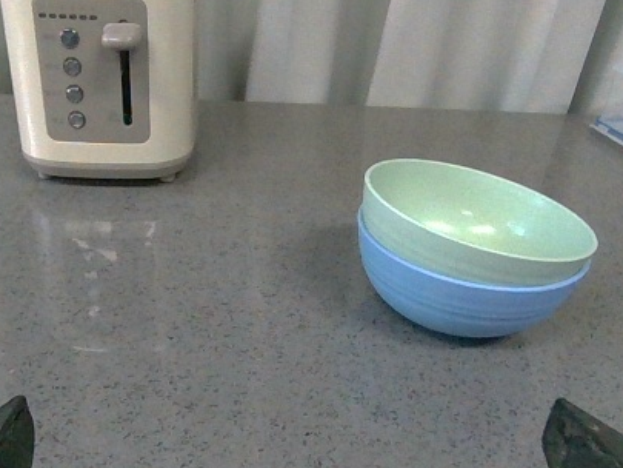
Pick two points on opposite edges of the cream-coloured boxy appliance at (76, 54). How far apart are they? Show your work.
Actual size ≈ 14.4 cm
Edge pixels: (10, 54), (195, 56)
Size in the image = √((195 - 10)² + (56 - 54)²) = 185 px
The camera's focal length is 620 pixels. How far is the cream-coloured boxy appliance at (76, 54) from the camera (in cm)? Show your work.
Depth = focal length · actual size / size in the image = 620 · 14.4 / 185 = 48.3 cm
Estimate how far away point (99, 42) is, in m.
0.463
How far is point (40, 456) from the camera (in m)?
0.281
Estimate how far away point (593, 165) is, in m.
0.644
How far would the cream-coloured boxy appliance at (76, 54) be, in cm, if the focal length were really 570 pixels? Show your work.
Depth = focal length · actual size / size in the image = 570 · 14.4 / 185 = 44.4 cm
